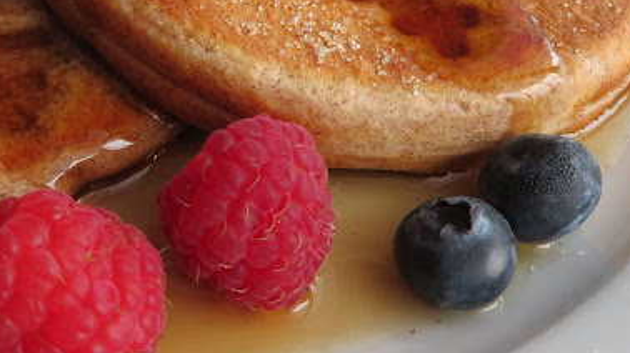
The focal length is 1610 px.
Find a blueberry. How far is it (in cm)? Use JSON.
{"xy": [542, 185], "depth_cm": 19.5}
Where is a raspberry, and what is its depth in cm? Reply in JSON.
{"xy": [60, 293], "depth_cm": 17.1}
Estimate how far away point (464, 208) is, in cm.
19.1
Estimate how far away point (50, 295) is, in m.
0.171
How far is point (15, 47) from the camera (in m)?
0.210
